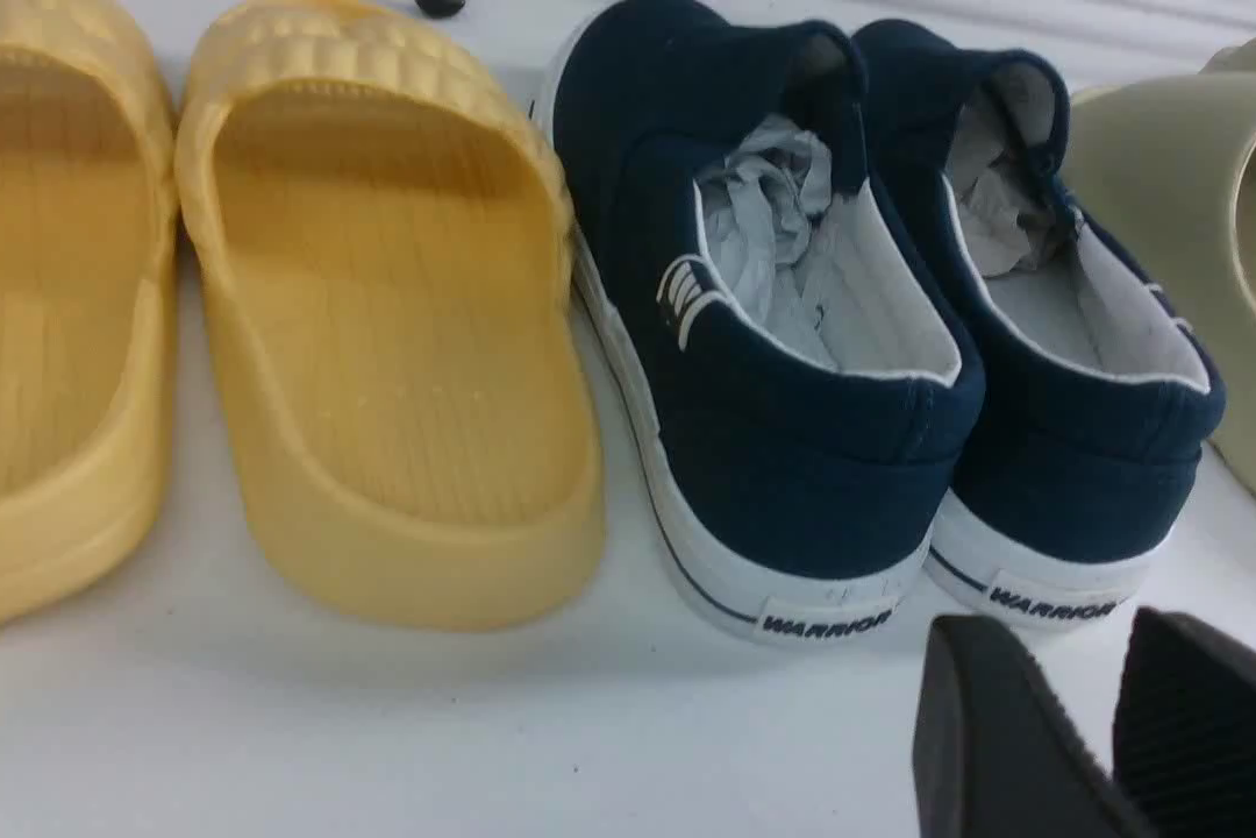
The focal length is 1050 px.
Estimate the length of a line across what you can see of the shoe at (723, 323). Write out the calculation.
True span ≈ 7.9 cm
Opposite edges: (610, 361), (917, 260)
Apparent span = √((917 - 610)² + (361 - 260)²) = 323 px
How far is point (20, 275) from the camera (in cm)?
25.1
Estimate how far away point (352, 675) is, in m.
0.21
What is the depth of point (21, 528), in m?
0.19
